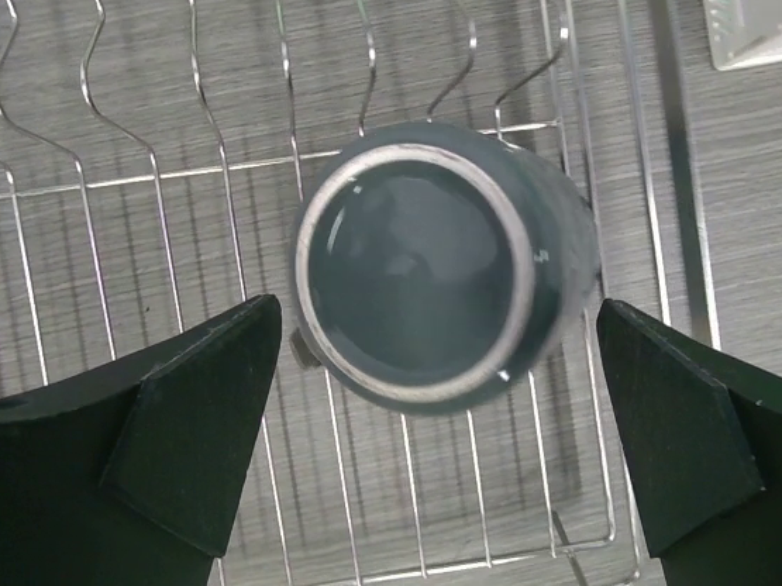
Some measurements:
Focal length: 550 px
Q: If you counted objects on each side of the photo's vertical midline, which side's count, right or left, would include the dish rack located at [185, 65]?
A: Left.
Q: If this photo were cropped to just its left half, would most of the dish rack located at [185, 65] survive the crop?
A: Yes.
